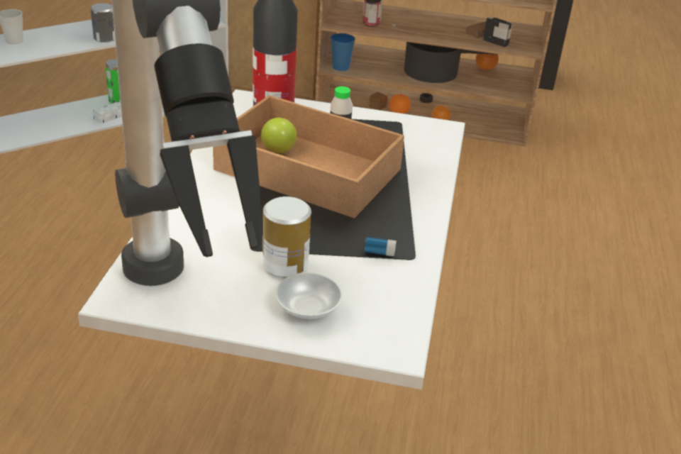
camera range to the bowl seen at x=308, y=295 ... 1.31 m
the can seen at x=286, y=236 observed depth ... 1.30 m
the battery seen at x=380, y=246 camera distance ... 1.40 m
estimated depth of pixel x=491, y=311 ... 2.25 m
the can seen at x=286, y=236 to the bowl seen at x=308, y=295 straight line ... 0.10 m
